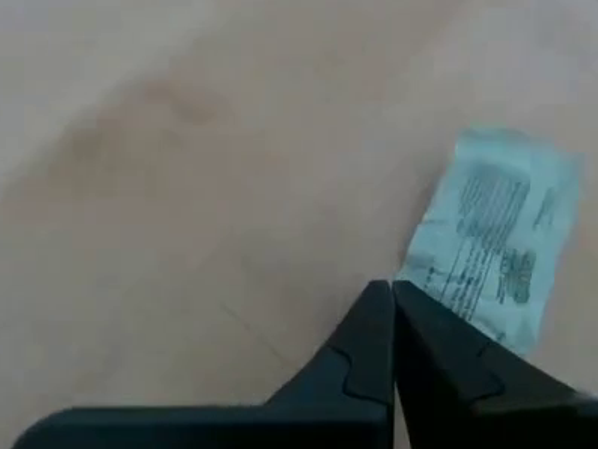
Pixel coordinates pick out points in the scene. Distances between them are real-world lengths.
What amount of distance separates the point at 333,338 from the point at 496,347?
25 mm

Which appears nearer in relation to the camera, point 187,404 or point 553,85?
point 187,404

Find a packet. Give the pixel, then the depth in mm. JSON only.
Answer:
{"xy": [496, 229], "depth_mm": 117}

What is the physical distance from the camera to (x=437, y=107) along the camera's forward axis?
0.132 m

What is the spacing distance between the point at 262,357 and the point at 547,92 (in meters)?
0.110

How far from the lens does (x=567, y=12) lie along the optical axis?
147mm

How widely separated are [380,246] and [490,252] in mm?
27

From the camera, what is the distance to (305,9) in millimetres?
137

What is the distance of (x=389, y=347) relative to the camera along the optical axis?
73mm

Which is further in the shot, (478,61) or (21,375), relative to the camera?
(478,61)

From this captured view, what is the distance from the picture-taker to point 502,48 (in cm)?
14.0

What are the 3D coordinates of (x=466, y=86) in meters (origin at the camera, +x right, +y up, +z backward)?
(0.048, 0.039, -0.135)

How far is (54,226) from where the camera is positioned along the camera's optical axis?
0.113 meters

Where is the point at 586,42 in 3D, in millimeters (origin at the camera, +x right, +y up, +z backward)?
(91, 57, -145)

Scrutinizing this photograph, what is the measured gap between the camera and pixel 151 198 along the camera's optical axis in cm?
11.7

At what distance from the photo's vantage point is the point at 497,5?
14.5 centimetres
